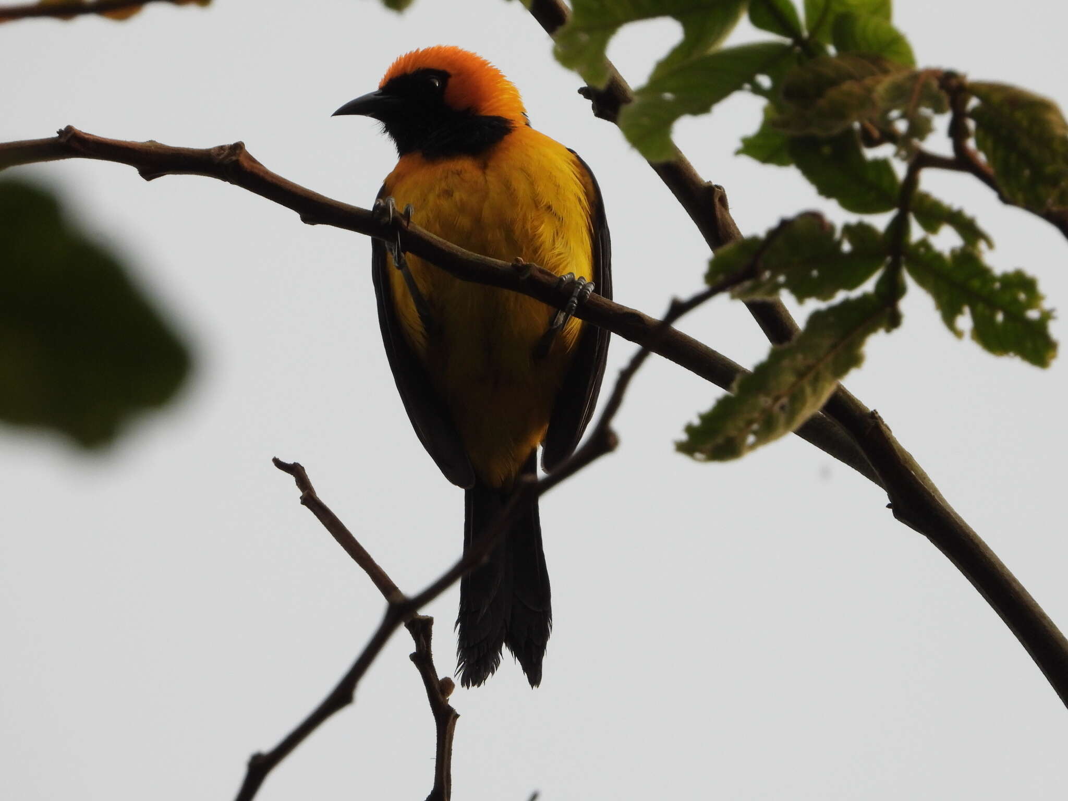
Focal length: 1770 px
Q1. For the spot at [1024, 124] and the bird, which is farther from the camera?
A1. the bird

Q2. Find the distance between the spot at [481, 618] and the camera. I need it in centimetres.
A2. 46.2 centimeters

Q3. The spot at [481, 618] is how far from the bird at pixel [489, 334], in centimetres?
A3. 7.4 centimeters

Q4. Which object lies further away from the lens, the spot at [130, 429] or the spot at [523, 319]?
A4. the spot at [523, 319]

Q5. Judging from the image, how far is the spot at [130, 429] from the spot at [523, 319], in centimetres?
A5. 26.0 centimeters

